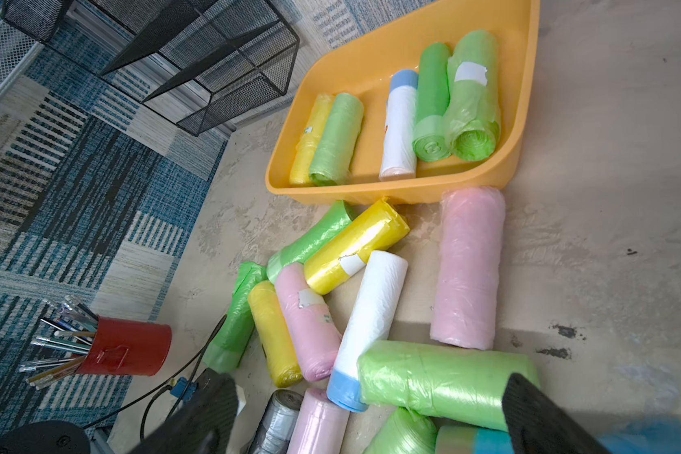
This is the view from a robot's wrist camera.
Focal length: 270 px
If the hand keeps moving straight where it points, how far until the fingertips are level with the green roll? (in centimeters) Format: JSON
=> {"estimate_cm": 8.2}
how far ahead of the gripper tips is the orange-yellow storage box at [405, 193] along its axis
(in centimeters) Format: JSON
=> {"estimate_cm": 21.4}
Do we move right or left to line up with the orange-yellow storage box? Format: JSON
=> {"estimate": "right"}
Exercise: find the lateral displacement from the fingertips to the green roll. (in centimeters) Format: JSON Count left as positive.
=> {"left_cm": -5.4}
